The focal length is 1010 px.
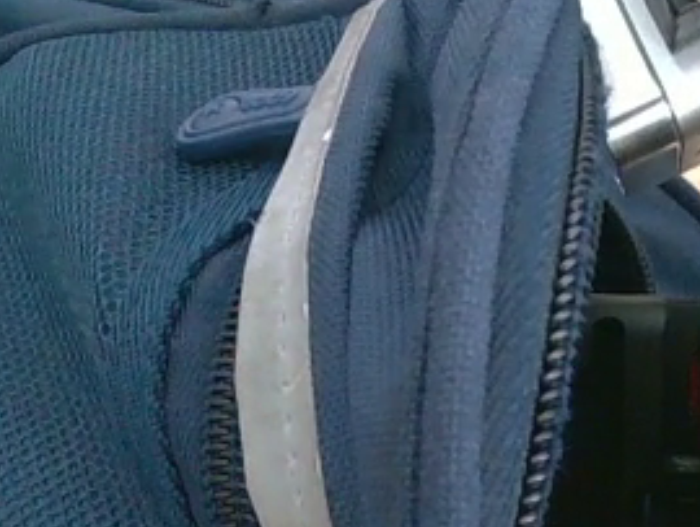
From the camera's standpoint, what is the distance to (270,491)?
10.9 centimetres

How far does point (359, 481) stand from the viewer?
9.9cm

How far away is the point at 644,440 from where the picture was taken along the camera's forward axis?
110 millimetres

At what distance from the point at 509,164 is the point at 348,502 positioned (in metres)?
0.039

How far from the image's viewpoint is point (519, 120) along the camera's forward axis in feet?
0.281

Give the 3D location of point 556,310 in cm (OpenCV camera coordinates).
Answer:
(1.7, 0.4, 8.2)

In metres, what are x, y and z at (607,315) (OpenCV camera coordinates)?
(0.030, 0.006, 0.115)

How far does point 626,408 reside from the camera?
0.367 feet

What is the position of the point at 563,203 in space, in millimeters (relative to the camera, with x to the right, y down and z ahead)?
(18, -5, 85)

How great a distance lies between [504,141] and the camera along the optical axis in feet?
0.274

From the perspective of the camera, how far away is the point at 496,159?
0.271ft

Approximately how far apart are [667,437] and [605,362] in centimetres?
1.1

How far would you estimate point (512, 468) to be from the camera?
7.7 cm

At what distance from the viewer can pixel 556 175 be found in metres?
0.085
